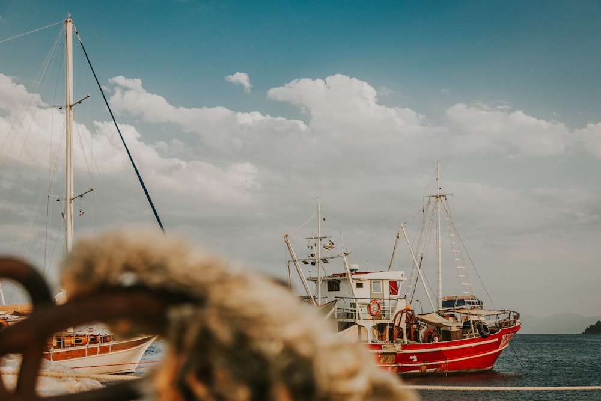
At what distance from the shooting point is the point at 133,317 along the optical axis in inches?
32.4

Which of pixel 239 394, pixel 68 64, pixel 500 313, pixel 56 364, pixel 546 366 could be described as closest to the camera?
pixel 239 394

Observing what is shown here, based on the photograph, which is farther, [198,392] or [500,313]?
[500,313]

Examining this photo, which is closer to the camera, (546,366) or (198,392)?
(198,392)

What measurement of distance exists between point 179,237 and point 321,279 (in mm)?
29107

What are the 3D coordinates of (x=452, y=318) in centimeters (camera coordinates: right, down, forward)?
(1078, 841, 3356)

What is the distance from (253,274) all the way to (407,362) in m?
28.7

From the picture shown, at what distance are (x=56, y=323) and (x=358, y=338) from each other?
27732 millimetres

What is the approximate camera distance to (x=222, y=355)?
712 millimetres

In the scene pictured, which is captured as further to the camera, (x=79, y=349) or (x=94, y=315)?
(x=79, y=349)

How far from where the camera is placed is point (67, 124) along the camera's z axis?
22688mm

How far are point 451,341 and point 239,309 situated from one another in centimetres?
3129

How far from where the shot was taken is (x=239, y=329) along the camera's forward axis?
0.71m

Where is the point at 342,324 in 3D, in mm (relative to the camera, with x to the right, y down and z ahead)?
(2517, 7498, 28484)

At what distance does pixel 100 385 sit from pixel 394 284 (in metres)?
28.5

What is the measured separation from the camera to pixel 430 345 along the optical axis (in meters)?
27.9

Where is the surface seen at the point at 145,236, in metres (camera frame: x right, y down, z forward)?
(-0.29, 0.07, 0.87)

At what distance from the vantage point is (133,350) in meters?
26.4

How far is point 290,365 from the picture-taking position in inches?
27.5

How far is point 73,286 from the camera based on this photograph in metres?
0.89

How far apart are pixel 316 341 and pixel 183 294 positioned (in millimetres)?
245

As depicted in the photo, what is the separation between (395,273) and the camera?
29.6 m

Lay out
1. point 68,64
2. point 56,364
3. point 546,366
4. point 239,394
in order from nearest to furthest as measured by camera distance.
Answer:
point 239,394, point 56,364, point 68,64, point 546,366
